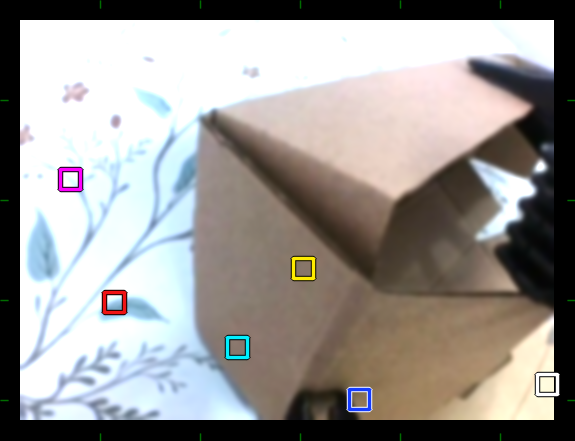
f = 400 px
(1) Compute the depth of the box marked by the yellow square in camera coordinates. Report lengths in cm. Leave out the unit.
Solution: 7.8
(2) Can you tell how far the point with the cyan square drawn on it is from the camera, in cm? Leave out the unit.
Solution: 11.7
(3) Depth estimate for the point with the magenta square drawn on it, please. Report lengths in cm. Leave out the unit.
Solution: 15.7
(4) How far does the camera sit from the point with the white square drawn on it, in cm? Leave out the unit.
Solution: 19.9
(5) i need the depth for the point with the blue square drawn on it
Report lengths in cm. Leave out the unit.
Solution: 10.1
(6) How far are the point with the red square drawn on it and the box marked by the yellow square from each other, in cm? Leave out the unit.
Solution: 9.8
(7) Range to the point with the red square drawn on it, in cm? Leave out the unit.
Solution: 14.3
